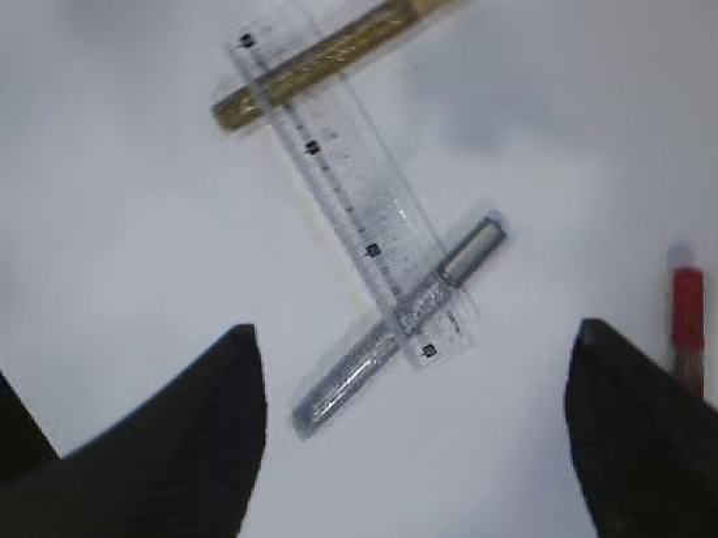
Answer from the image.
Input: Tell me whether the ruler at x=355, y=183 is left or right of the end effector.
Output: left
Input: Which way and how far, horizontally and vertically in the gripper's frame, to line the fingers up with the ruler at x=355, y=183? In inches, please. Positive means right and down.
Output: (-0.9, 1.4)
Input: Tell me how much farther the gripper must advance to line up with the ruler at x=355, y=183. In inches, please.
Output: 6.5
